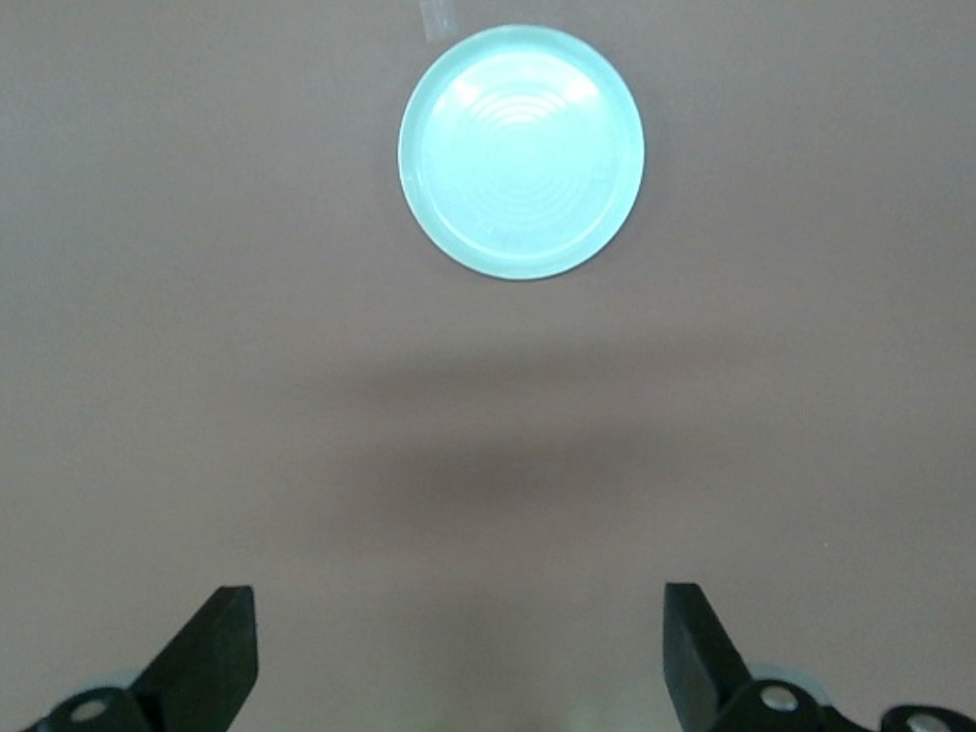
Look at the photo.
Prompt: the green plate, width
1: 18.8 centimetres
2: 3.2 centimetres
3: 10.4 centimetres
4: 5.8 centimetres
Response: 1

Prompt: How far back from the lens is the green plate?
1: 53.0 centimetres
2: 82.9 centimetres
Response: 1

